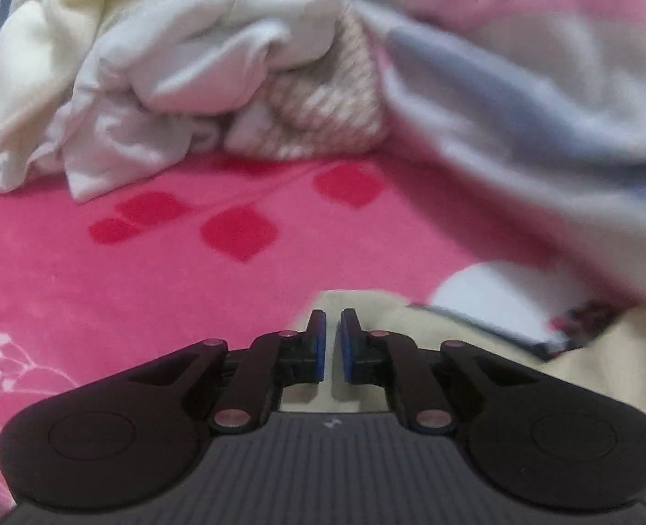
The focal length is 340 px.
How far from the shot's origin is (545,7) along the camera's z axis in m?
0.097

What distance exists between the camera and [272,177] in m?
0.210

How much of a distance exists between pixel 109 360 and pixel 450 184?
0.220 meters

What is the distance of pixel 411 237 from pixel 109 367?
0.547 ft

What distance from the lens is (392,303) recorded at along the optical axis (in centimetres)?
14.4

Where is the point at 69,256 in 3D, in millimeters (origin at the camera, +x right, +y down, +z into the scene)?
(-147, -1, 158)

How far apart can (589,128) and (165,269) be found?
210 mm

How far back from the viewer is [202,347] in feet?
0.283

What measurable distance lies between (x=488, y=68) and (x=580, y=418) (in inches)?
6.03

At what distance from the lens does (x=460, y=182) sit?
20.5 centimetres

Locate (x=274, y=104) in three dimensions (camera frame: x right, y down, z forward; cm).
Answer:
(-3.5, -11.2, 22.4)

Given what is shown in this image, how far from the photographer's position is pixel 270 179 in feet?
0.687

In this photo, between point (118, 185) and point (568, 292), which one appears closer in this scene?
point (568, 292)

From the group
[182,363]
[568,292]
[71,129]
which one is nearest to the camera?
[182,363]

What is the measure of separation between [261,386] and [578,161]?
152 millimetres

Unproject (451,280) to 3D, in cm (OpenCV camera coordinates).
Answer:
(6.2, 0.9, 15.7)

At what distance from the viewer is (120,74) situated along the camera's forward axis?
0.192 meters

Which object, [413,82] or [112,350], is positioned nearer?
[112,350]

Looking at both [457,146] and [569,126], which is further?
[457,146]

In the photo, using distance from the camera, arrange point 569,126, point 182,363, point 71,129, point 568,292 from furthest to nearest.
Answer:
point 71,129 → point 568,292 → point 569,126 → point 182,363

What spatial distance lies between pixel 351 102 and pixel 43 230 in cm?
22.6

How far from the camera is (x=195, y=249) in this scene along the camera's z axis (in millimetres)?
170

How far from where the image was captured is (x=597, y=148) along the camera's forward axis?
0.343ft
